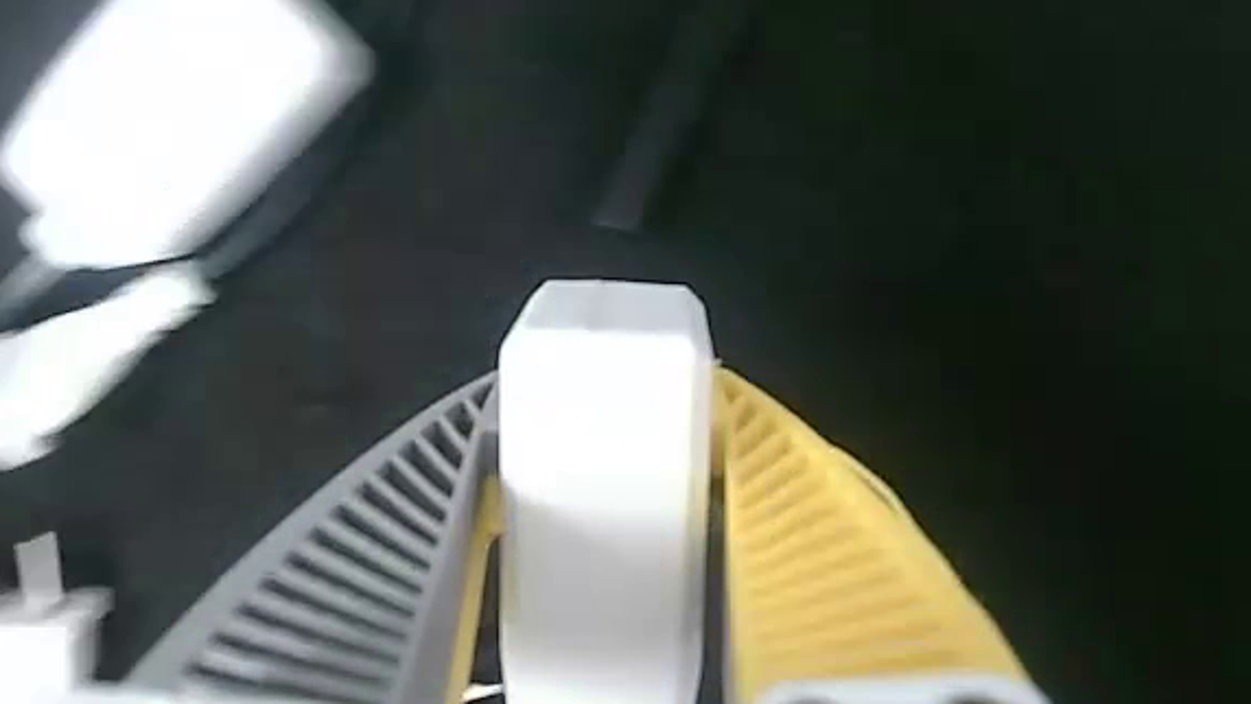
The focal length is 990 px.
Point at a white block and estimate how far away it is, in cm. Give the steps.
Location: (600, 576)
Edge pixels: (504, 532), (707, 532)
Size in the image = 707 - 504 = 203 px
True size ≈ 2.2 cm
Depth = focal length · true size / size in the image = 990 · 2.2 / 203 = 10.7 cm
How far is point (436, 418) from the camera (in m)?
0.12
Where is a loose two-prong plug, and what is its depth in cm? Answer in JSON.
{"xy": [14, 656], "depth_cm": 17.2}
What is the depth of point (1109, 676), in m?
0.16
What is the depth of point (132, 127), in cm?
15.3
